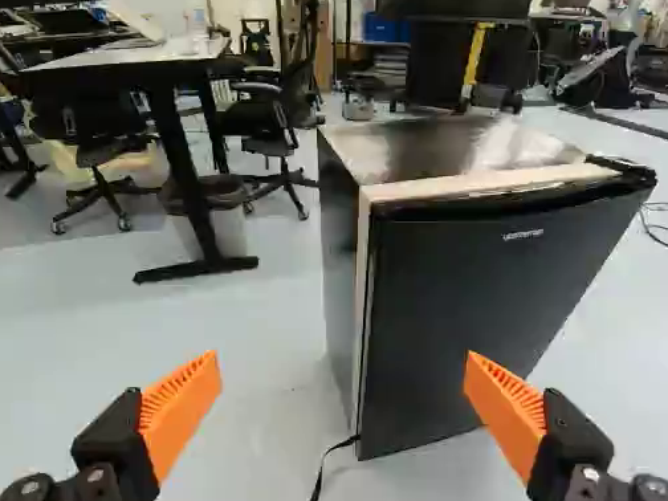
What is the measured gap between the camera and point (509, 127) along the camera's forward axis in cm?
69.6

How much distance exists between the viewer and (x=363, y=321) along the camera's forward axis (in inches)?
21.75

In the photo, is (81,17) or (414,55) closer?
(81,17)

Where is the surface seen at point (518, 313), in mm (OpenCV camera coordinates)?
(361, 124, 593)

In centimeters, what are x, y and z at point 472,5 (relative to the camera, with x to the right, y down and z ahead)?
(125.4, -219.2, 305.5)

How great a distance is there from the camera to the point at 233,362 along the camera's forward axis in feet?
3.700

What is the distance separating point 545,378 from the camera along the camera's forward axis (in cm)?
104.6

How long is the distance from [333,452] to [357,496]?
0.429 feet

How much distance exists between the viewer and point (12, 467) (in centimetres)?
83.3

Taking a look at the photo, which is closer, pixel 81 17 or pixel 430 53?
pixel 81 17

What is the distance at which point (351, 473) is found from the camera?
31.89 inches

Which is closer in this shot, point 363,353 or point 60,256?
point 363,353

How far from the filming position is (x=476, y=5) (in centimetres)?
304.2

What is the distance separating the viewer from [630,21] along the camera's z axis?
4.313 meters

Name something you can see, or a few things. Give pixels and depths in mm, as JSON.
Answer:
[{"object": "black mini fridge", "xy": [491, 314], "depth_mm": 573}]

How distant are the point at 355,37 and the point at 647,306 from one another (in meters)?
4.153

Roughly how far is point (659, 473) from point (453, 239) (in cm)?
106.0

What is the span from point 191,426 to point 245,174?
260.2 cm
